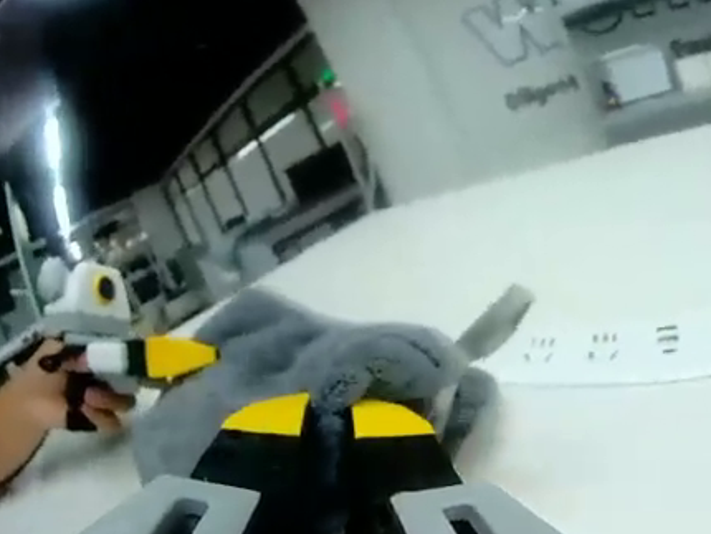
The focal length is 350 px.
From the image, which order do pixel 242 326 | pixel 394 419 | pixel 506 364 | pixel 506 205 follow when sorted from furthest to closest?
1. pixel 506 205
2. pixel 242 326
3. pixel 506 364
4. pixel 394 419

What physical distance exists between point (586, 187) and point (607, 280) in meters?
0.150

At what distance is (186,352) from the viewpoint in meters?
0.204

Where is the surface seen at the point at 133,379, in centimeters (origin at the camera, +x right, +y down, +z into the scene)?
(-16.0, 8.7, 21.1)

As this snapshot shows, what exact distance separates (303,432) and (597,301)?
0.546 ft

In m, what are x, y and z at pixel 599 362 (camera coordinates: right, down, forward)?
(0.113, 0.046, 0.129)

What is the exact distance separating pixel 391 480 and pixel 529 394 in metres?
0.093

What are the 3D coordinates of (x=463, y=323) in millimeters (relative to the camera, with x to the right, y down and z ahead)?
(68, 36, 211)

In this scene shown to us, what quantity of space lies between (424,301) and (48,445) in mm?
457

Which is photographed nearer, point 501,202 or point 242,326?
point 242,326

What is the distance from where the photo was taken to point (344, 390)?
4.44 inches

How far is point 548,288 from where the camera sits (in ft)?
0.641

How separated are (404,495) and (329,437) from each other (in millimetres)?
39

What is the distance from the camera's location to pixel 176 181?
13.512 ft

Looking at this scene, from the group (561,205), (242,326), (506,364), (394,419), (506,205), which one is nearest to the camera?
(394,419)

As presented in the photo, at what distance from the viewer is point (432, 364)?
0.398 feet

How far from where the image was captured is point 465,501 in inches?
2.69

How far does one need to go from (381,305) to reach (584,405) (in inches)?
7.20

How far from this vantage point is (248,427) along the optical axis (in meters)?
0.086

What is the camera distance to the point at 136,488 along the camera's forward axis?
0.563 ft

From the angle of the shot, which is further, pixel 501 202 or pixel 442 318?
pixel 501 202

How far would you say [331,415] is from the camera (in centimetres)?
11.0

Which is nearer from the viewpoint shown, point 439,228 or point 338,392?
point 338,392
